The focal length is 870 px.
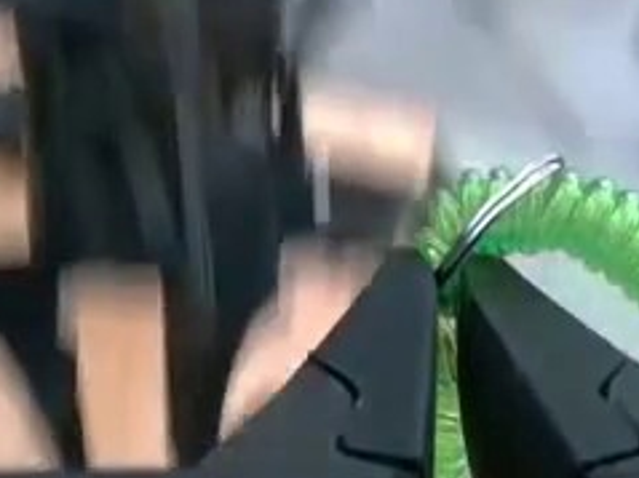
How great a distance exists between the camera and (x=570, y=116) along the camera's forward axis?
3.052 metres

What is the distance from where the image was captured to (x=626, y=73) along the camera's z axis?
3.583 metres

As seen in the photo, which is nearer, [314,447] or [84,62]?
[314,447]

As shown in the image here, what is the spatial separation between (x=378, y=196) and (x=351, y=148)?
60 millimetres

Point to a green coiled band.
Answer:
(629,284)

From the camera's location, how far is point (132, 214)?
0.861ft

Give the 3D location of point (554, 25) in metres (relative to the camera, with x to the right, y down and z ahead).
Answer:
(1.042, -0.946, 3.721)

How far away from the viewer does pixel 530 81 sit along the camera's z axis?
3.181m

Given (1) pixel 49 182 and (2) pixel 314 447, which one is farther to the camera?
(1) pixel 49 182

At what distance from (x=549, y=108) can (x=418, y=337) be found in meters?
3.117

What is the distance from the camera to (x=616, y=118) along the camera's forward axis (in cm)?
318.8

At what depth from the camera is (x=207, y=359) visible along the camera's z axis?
0.968 ft

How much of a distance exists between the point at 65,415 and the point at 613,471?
0.242m

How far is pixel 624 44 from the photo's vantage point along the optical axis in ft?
12.657

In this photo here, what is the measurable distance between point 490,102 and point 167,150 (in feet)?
9.122

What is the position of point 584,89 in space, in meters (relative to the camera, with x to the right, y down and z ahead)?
(1.030, -0.582, 3.287)

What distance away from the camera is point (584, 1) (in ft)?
13.501
